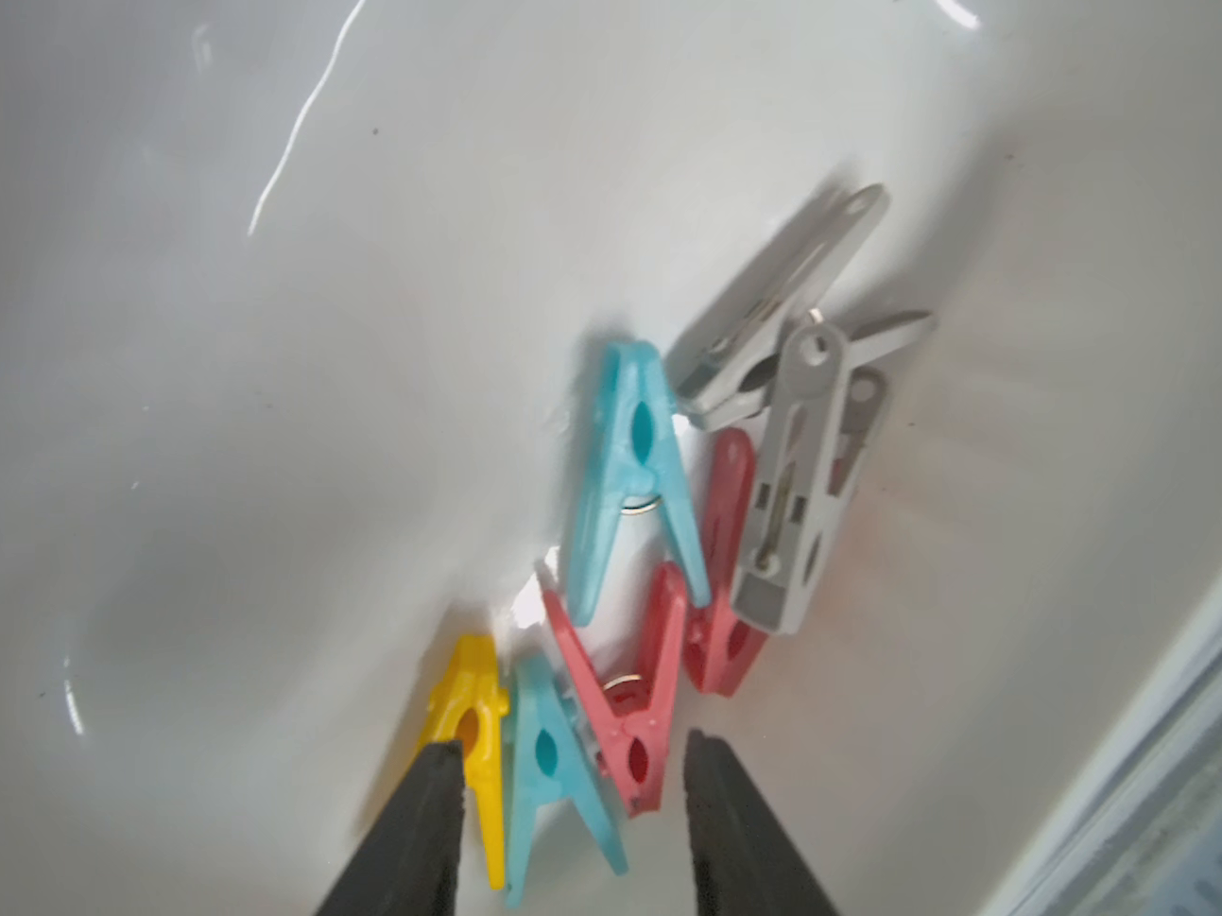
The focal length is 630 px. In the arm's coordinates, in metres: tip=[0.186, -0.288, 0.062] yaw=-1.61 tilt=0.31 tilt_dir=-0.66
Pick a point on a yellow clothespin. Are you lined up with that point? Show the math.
Yellow clothespin: at (466, 706)
Where the gripper would land: (486, 573)
Gap right in the image ≈ -0.006 m
Gap up in the image ≈ -0.024 m
Image right, in the arm's axes = (cos(yaw), sin(yaw)) = (cos(-1.61), sin(-1.61)) = (-0.039, -0.999)
Image up, in the arm's axes = (-sin(yaw), cos(yaw)) = (0.999, -0.039)
Move = gap right × image right + gap up × image up = -0.006 × (-0.039, -0.999) + (-0.024) × (0.999, -0.039) = (-0.024, 0.007) m
New position = tip + move = (0.186, -0.288) + (-0.024, 0.007) = (0.162, -0.281) m
Length of the move = √((-0.024)² + 0.007²) = 0.025 m
Lined up (within 0.02 m)? 0.025 ≥ 0.02, so no
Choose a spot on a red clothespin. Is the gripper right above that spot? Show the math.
Red clothespin: at (725, 644)
Where the gripper would land: (486, 573)
Gap right in the image ≈ 0.054 m
Gap up in the image ≈ -0.017 m
Image right, in the arm's axes = (cos(yaw), sin(yaw)) = (cos(-1.61), sin(-1.61)) = (-0.039, -0.999)
Image up, in the arm's axes = (-sin(yaw), cos(yaw)) = (0.999, -0.039)
Move = gap right × image right + gap up × image up = 0.054 × (-0.039, -0.999) + (-0.017) × (0.999, -0.039) = (-0.019, -0.053) m
New position = tip + move = (0.186, -0.288) + (-0.019, -0.053) = (0.167, -0.341) m
Length of the move = √((-0.019)² + (-0.053)²) = 0.056 m
Lined up (within 0.02 m)? 0.056 ≥ 0.02, so no
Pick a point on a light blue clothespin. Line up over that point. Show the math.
Light blue clothespin: at (636, 466)
Where the gripper would land: (486, 573)
Gap right in the image ≈ 0.030 m
Gap up in the image ≈ 0.025 m
Image right, in the arm's axes = (cos(yaw), sin(yaw)) = (cos(-1.61), sin(-1.61)) = (-0.039, -0.999)
Image up, in the arm's axes = (-sin(yaw), cos(yaw)) = (0.999, -0.039)
Move = gap right × image right + gap up × image up = 0.030 × (-0.039, -0.999) + 0.025 × (0.999, -0.039) = (0.024, -0.031) m
New position = tip + move = (0.186, -0.288) + (0.024, -0.031) = (0.210, -0.319) m
Length of the move = √(0.024² + (-0.031)²) = 0.039 m
Already lined up (within 0.02 m)? 0.039 ≥ 0.02, so no
